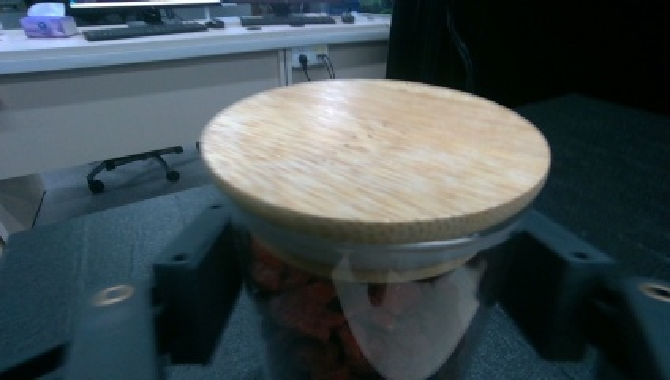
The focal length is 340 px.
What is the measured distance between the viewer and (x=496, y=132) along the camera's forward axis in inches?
3.30

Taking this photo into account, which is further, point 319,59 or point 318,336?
point 319,59

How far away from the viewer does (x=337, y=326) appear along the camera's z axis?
0.069 m

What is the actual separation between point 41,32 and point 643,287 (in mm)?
1705

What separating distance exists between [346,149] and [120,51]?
1419 millimetres

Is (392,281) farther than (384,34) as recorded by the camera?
No

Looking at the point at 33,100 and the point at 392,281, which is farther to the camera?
the point at 33,100

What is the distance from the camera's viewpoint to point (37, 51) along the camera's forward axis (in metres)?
1.103

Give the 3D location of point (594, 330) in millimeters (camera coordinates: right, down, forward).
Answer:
(54, 29, 70)

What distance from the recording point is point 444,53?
130.9cm

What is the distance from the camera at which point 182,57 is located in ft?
4.256

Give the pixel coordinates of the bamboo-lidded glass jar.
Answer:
[372,230]

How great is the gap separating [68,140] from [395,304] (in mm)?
1551

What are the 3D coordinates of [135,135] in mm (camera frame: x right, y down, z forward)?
(-792, -218, 1350)

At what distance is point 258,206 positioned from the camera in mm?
61

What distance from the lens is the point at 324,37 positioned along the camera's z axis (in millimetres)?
1513

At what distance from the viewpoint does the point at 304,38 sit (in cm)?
147.7

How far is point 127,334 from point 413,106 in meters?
0.085
